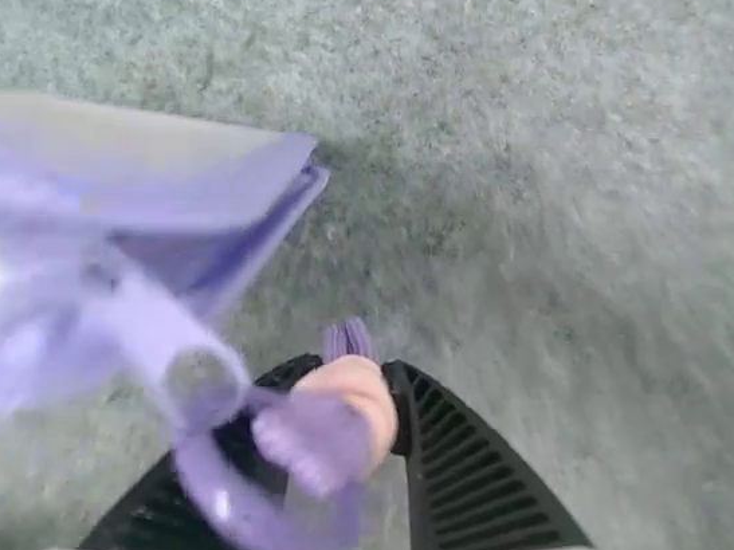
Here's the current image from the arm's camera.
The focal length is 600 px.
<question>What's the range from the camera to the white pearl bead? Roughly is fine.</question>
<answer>Can't see any white pearl bead</answer>
<question>Find the depth of point (x=505, y=329). Roughly is fine.</question>
<answer>10 inches</answer>
<question>Find the depth of the peach bead. Roughly is fine.</question>
<answer>5 inches</answer>
